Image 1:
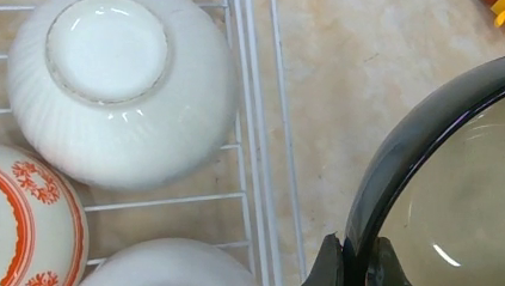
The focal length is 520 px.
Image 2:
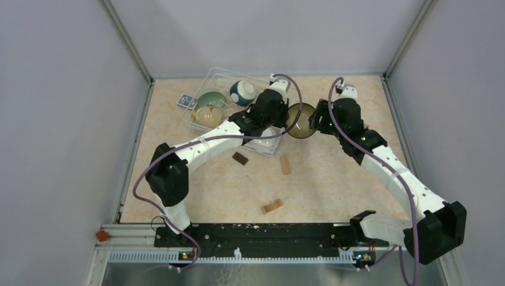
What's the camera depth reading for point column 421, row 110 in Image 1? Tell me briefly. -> It's roughly 12.6 centimetres from the lens.
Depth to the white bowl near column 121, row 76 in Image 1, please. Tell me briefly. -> Somewhere near 25.8 centimetres.
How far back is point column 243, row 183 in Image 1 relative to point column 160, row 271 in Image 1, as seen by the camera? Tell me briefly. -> The gap is 8.1 centimetres.
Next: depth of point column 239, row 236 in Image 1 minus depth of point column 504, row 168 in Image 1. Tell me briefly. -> Point column 239, row 236 in Image 1 is farther by 17.1 centimetres.
